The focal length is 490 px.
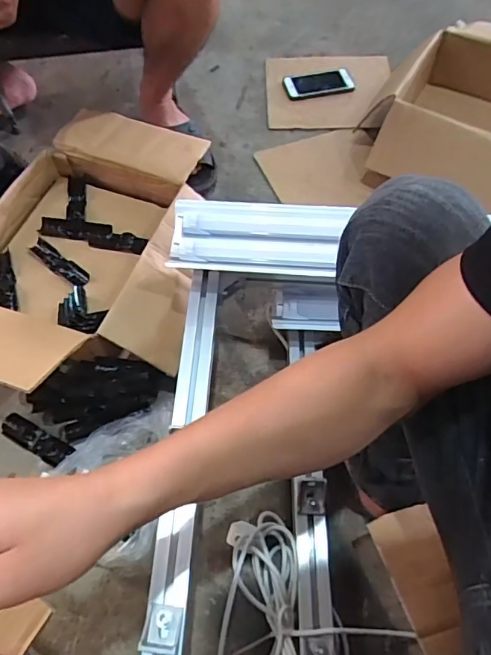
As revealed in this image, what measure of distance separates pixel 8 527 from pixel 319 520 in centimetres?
49.9

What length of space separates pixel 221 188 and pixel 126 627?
0.77m

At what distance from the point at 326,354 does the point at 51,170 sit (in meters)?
0.73

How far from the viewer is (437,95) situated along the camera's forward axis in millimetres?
1132

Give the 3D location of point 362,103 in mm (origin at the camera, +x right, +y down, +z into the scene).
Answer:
(272, -523, 1136)

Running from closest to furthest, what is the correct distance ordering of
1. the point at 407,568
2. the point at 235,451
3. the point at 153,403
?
the point at 235,451 < the point at 407,568 < the point at 153,403

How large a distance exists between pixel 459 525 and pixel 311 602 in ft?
0.92

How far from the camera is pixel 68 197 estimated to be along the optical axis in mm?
886

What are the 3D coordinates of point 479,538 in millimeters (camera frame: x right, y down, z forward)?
(192, 173, 420)

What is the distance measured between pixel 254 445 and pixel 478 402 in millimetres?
199

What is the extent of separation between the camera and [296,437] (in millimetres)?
351

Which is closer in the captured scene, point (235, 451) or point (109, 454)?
point (235, 451)

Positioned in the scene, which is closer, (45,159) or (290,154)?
(45,159)

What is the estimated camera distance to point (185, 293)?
0.77m

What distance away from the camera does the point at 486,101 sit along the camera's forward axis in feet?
3.64

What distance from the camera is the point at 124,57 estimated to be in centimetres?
121.3

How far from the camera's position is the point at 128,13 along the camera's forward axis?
0.87 metres

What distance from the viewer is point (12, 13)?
661 millimetres

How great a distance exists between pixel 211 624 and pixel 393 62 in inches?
48.97

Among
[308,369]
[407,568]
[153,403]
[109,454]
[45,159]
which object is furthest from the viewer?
[45,159]

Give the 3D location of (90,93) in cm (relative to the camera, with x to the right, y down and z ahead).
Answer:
(-40.1, -60.5, 122.5)

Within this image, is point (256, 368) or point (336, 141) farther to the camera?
point (336, 141)

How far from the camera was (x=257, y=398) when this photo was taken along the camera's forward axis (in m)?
0.36
